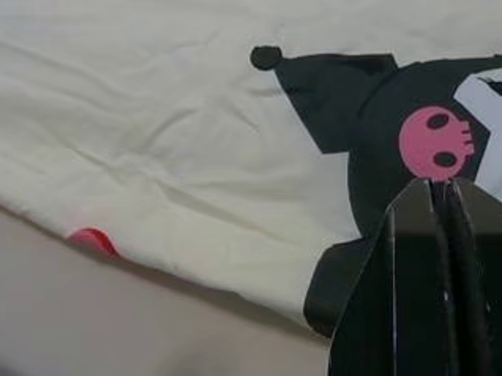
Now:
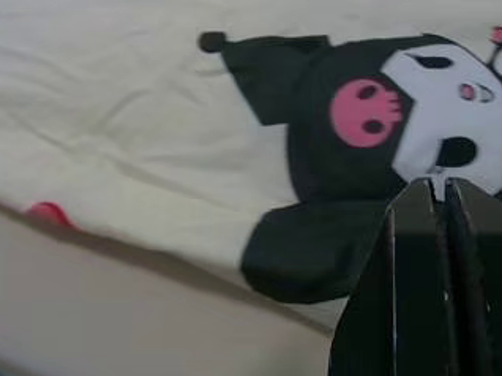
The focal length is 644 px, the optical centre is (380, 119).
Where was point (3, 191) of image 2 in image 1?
[44, 214]
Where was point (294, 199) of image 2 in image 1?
[357, 234]
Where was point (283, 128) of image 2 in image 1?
[344, 157]
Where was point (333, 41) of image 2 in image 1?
[399, 61]
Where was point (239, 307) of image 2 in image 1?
[299, 348]
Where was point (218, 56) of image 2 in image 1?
[273, 73]
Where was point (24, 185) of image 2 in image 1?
[65, 207]
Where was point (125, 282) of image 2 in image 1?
[176, 315]
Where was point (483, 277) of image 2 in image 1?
on the gripper
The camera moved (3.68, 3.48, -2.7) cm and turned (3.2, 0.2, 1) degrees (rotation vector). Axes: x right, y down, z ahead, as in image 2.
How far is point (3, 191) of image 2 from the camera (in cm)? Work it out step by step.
Match in image 1: (44, 214)
Lens distortion: small
With the camera's turn undone = (44, 214) rotated by (-3.2, -0.2, -1) degrees = (40, 257)
Shift in y = 257 - 191 = 66 px
Pixels from centre = 257 - 119 = 138 px
Depth = (focal length × move down - pixels from centre × move ahead) / shift = (644 × 3.48 - 138 × (-2.7)) / 66 = (2241.12 - (-372.6)) / 66 = 2613.72 / 66 = 39.6 cm
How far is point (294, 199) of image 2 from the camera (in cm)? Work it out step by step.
Match in image 1: (357, 234)
Lens distortion: small
With the camera's turn undone = (357, 234) rotated by (-3.2, -0.2, -1) degrees = (357, 272)
Shift in y = 272 - 199 = 73 px
Pixels from centre = 272 - 119 = 153 px
Depth = (focal length × move down - pixels from centre × move ahead) / shift = (644 × 3.48 - 153 × (-2.7)) / 73 = (2241.12 - (-413.1)) / 73 = 2654.22 / 73 = 36.4 cm
